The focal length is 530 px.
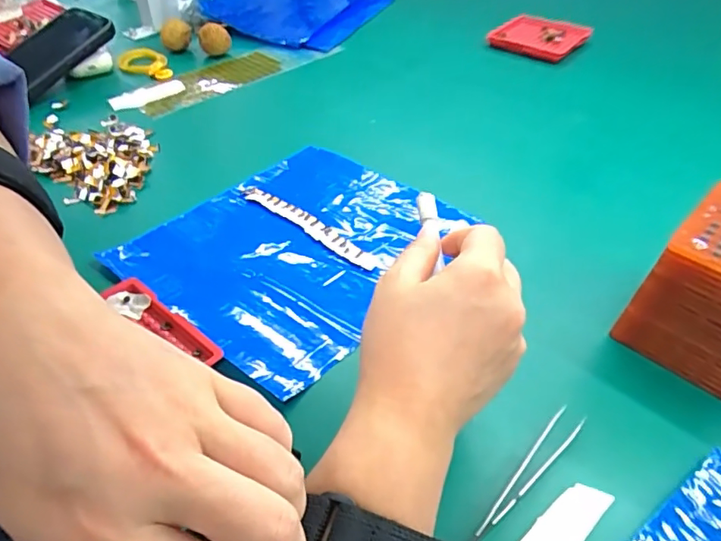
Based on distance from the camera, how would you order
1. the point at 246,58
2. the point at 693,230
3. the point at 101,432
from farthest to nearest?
the point at 246,58, the point at 693,230, the point at 101,432

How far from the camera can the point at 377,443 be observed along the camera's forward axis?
0.20 m

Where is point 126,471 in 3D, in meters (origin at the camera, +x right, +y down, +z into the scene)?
(-0.064, 0.055, 0.135)

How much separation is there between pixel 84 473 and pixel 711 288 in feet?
1.00

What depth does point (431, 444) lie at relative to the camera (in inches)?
8.11

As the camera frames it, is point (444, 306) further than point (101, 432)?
Yes

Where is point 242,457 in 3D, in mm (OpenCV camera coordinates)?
(-36, 57, 154)

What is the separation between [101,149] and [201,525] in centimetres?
41.6

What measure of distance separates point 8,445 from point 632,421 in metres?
0.30

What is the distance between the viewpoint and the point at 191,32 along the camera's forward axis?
25.02 inches

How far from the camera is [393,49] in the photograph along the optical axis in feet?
2.35

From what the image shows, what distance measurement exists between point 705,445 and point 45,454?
0.31 metres

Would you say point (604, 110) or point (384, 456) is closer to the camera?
point (384, 456)

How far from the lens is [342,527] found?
175mm

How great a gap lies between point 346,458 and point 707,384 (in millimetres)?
237

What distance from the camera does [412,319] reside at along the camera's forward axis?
22.4cm

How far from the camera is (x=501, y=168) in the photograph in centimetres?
62.6

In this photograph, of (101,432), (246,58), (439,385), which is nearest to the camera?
(101,432)

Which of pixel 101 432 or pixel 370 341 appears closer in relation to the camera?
pixel 101 432

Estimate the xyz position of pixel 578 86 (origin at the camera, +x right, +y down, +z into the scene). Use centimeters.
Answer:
(24.6, -20.4, 64.1)

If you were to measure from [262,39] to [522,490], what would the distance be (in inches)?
25.02

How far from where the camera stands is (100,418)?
0.14 meters

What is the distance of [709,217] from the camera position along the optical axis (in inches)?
12.29
